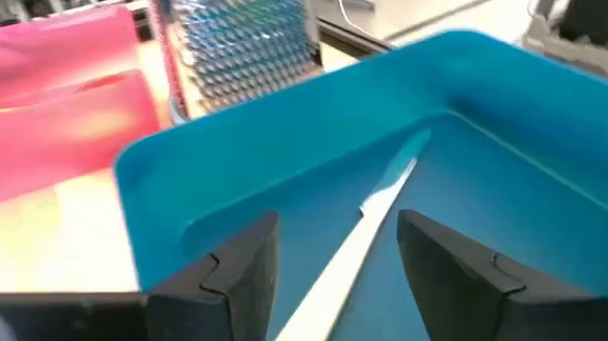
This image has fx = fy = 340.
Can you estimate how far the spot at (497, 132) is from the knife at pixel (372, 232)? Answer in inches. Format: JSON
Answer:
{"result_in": 5.2}
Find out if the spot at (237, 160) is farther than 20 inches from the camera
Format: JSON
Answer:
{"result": false}
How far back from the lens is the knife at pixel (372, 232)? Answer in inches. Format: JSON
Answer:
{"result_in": 7.9}
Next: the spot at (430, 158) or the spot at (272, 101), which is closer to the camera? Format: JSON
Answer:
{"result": "spot at (272, 101)"}
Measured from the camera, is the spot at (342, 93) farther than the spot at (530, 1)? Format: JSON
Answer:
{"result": false}
